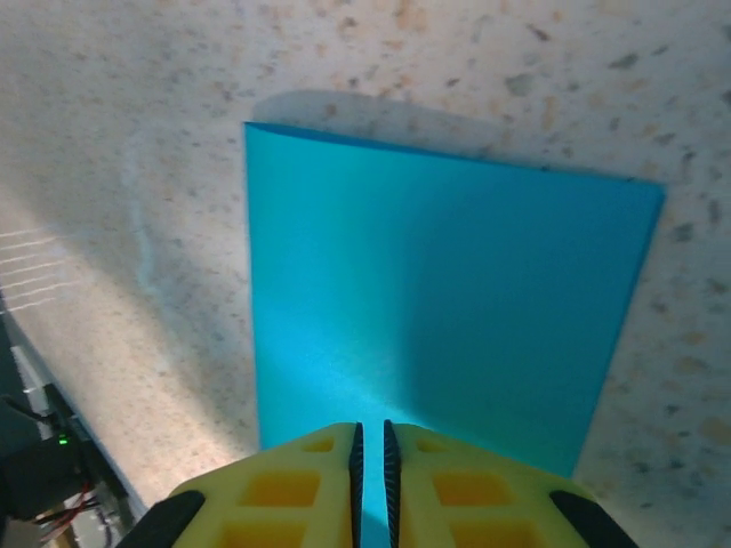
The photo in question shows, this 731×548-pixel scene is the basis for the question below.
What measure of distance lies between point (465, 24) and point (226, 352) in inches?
5.36

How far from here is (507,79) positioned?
2.76 inches

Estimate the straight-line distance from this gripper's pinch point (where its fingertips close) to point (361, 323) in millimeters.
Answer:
29

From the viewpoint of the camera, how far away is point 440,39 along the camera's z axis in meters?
0.076

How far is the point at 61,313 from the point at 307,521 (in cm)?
38.5

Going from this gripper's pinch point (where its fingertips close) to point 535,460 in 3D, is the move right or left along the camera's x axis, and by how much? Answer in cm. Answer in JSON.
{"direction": "right", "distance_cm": 3.1}

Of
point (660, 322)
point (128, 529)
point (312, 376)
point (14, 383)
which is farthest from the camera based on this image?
point (14, 383)

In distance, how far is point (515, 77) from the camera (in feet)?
0.227

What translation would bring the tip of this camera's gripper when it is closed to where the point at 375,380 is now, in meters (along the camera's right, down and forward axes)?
(0.001, -0.009, 0.019)

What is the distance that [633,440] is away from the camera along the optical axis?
0.073 metres

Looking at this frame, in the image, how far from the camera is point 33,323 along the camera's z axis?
0.471m

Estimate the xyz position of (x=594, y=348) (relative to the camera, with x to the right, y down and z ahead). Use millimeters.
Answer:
(37, 11, 72)

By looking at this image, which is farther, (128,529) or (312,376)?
(128,529)

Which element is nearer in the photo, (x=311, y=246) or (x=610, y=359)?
(x=610, y=359)

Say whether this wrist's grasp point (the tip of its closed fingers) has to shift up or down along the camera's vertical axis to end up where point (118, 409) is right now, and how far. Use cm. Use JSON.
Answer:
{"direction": "down", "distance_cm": 5.8}

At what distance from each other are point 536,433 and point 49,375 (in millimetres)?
577

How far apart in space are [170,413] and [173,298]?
8.2cm

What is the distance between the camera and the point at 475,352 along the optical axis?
0.088 meters

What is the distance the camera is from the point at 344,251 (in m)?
0.105

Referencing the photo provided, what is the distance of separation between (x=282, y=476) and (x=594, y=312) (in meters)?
0.055

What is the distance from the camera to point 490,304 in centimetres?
8.2

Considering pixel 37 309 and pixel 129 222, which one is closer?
pixel 129 222

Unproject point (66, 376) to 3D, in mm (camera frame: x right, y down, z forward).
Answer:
(-290, 94, 427)

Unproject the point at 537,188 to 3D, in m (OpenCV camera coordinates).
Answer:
(0.027, -0.014, 0.070)

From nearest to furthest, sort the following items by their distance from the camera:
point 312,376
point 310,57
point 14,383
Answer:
1. point 310,57
2. point 312,376
3. point 14,383

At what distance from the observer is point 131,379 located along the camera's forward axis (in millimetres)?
267

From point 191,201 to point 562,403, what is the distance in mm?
129
